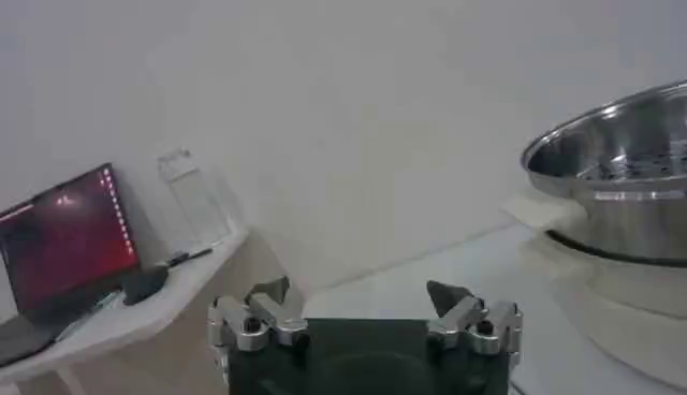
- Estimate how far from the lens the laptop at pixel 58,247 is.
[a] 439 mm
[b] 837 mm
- b
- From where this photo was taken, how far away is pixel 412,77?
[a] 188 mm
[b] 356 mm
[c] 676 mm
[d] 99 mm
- c
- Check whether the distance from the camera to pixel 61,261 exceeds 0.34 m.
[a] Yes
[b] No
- a
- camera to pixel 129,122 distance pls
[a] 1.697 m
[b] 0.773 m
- b
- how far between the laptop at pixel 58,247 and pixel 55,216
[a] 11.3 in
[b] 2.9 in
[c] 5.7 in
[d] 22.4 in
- b
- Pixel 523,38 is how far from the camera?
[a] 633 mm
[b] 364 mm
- a
